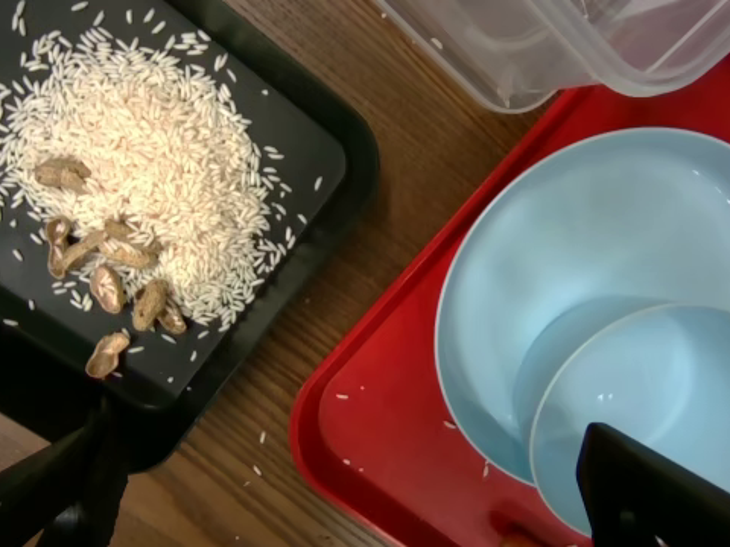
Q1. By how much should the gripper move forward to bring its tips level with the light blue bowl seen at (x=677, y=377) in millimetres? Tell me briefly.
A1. Approximately 141 millimeters.

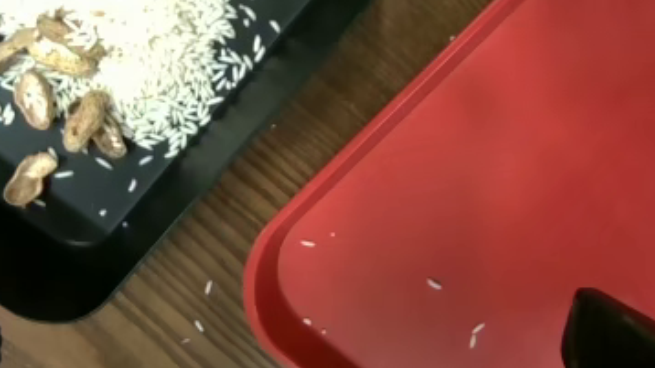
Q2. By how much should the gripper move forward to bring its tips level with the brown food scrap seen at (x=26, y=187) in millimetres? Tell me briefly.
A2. Approximately 129 millimeters.

